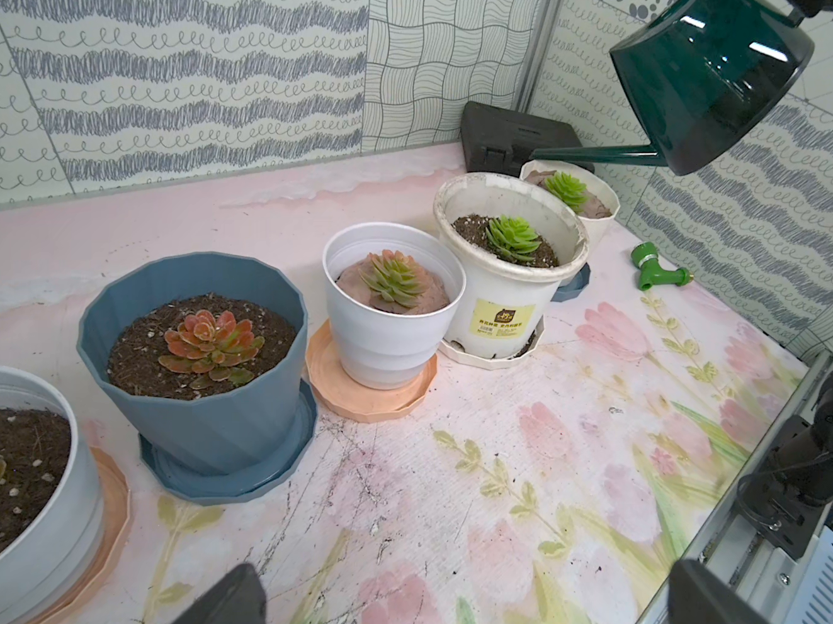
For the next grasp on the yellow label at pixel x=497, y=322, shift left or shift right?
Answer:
Right
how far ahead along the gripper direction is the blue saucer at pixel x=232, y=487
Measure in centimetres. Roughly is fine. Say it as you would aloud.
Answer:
Nineteen centimetres
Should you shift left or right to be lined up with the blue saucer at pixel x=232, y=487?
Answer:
Left
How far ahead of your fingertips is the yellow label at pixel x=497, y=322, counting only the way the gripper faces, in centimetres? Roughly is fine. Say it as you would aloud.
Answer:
Thirty-five centimetres
